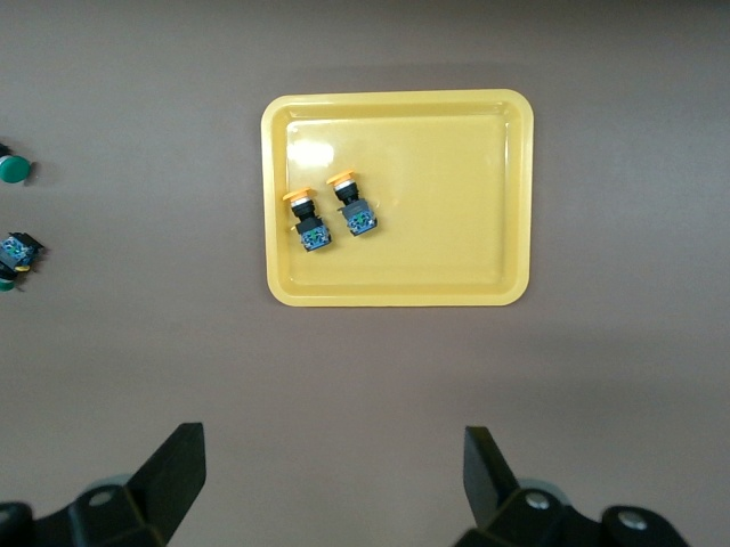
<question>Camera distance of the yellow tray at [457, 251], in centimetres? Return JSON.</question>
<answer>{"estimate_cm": 58}</answer>
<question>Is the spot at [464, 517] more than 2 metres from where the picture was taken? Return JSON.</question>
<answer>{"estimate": false}</answer>
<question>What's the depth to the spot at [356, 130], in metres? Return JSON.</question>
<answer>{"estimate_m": 0.57}</answer>
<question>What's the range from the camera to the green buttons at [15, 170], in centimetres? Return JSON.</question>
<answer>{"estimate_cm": 58}</answer>
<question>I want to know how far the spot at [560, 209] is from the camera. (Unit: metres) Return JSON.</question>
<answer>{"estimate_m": 0.57}</answer>
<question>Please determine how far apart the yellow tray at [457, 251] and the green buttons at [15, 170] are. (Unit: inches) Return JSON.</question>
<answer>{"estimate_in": 23}</answer>
